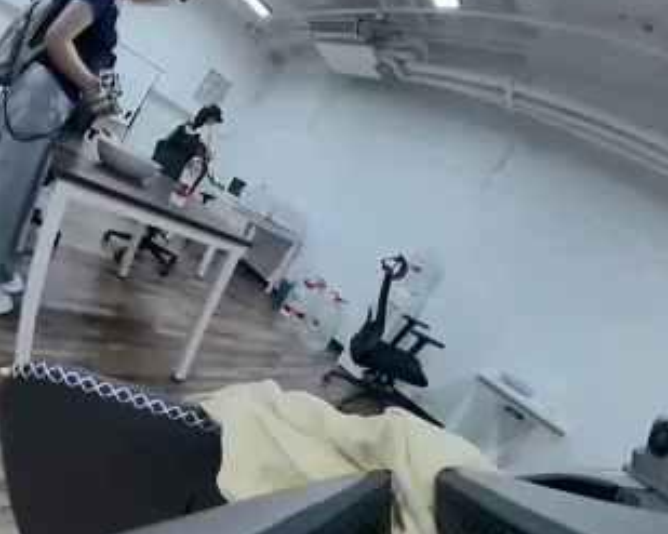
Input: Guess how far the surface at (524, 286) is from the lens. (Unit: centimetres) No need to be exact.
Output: 225 centimetres.
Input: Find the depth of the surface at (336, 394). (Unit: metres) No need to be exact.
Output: 2.14 metres.
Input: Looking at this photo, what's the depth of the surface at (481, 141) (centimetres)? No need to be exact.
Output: 283 centimetres.
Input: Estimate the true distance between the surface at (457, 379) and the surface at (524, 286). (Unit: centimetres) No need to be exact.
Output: 92 centimetres.
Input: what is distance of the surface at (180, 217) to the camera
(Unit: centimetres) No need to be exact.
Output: 120 centimetres.
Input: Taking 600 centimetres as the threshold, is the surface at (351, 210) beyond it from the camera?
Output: No.
